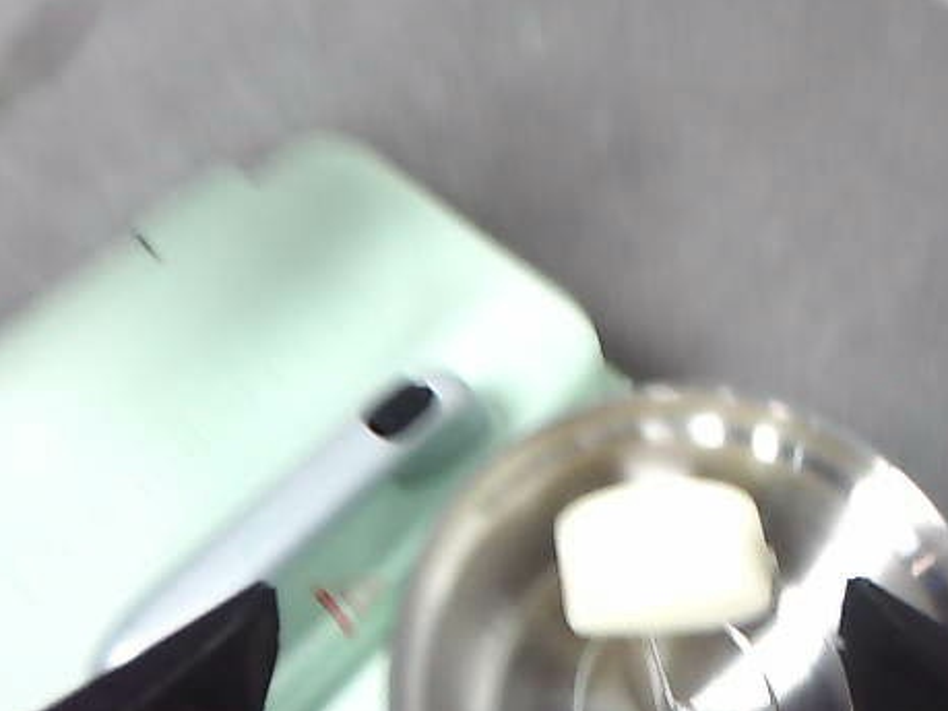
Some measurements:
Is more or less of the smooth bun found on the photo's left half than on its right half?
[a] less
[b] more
a
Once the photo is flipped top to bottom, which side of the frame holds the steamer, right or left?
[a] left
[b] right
b
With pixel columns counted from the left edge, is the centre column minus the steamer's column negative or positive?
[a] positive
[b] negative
b
